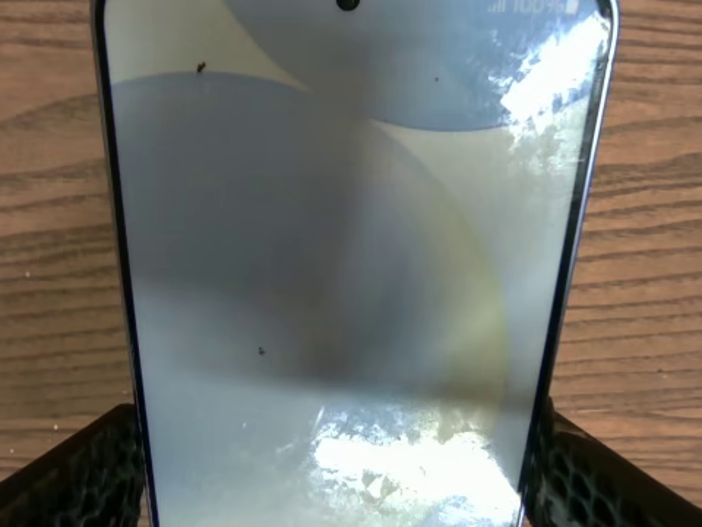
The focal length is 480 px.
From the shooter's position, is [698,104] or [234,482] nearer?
[234,482]

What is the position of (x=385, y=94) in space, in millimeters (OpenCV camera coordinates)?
(5, -24, 68)

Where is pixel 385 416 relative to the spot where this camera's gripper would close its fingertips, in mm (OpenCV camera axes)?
(8, -7, -11)

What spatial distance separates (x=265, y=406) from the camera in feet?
0.277

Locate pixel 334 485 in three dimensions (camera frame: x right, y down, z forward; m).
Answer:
(-0.003, 0.042, 0.089)

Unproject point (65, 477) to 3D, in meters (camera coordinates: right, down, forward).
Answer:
(-0.040, 0.030, 0.066)

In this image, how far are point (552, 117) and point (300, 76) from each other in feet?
0.121

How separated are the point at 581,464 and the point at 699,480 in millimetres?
187

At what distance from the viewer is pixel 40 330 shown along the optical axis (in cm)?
15.6

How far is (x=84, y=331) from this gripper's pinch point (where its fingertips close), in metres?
0.108

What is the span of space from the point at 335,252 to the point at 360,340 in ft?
0.052

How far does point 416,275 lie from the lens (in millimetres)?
77

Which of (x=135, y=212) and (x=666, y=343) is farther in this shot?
(x=666, y=343)

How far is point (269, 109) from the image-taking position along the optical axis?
6.9 cm

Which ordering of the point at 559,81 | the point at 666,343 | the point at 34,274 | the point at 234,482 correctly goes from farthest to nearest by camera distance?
the point at 666,343, the point at 34,274, the point at 234,482, the point at 559,81

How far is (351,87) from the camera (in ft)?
0.223

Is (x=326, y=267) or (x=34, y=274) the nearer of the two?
(x=326, y=267)

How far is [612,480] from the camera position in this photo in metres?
0.067

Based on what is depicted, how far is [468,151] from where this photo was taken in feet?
0.231

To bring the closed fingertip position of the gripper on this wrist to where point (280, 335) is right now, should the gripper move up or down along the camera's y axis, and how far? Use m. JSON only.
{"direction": "up", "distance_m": 0.022}

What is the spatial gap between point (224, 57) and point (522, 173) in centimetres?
4.7

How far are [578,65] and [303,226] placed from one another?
4.6 centimetres

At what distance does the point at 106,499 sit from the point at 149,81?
0.067 metres

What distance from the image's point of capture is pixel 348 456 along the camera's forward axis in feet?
0.286

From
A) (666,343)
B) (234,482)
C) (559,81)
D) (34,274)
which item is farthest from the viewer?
(666,343)

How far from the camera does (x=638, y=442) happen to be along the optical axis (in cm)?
19.6

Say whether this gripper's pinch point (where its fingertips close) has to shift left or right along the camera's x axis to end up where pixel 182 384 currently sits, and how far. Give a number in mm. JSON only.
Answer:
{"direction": "left", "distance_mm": 28}
